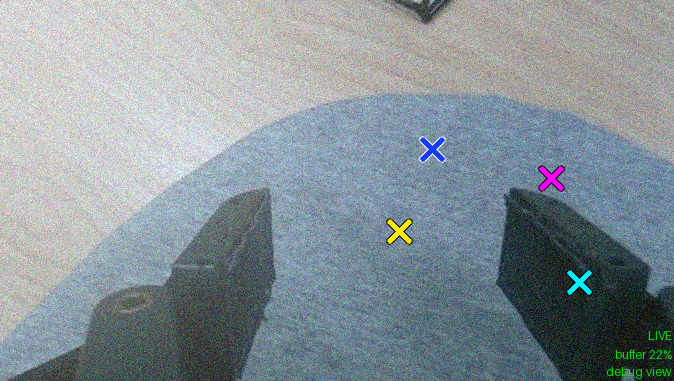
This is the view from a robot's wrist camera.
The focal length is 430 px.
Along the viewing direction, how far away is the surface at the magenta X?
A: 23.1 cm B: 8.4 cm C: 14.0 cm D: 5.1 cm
C

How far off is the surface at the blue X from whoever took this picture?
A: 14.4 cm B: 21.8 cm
A

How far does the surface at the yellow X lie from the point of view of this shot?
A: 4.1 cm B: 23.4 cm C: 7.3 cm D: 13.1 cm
D

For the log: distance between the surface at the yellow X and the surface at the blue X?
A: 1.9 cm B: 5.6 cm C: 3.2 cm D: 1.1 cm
C

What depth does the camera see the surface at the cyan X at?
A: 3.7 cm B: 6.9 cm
B

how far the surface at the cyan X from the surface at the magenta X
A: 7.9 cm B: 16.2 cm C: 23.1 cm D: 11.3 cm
A

